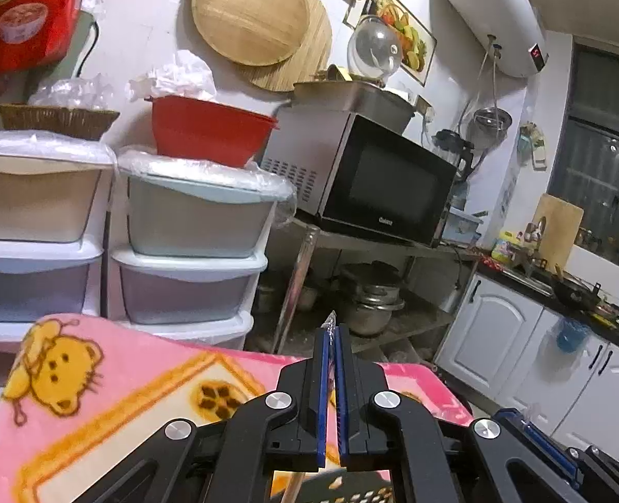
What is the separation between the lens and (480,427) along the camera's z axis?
60mm

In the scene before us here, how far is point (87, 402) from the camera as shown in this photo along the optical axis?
1.027 feet

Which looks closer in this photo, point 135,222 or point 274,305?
point 135,222

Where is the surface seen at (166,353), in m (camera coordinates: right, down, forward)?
(-0.241, 0.167, 0.476)

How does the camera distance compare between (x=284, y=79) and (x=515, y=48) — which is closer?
(x=284, y=79)

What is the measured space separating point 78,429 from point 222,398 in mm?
222

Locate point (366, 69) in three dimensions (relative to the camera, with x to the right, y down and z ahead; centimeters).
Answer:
(20.3, -68.0, 103.6)

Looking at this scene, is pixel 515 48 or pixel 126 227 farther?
pixel 515 48

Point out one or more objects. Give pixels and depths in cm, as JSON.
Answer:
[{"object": "pink bear blanket", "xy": [83, 410], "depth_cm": 29.9}]

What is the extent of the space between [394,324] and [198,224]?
93.7cm

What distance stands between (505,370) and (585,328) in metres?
0.489

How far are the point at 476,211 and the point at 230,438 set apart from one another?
2016mm

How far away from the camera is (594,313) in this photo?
3.417ft

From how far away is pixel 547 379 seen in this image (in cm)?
115.6

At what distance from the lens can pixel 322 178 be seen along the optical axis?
73.1cm

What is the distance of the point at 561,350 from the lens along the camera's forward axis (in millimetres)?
1079

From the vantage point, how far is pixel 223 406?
413 mm

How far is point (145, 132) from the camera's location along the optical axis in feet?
2.361
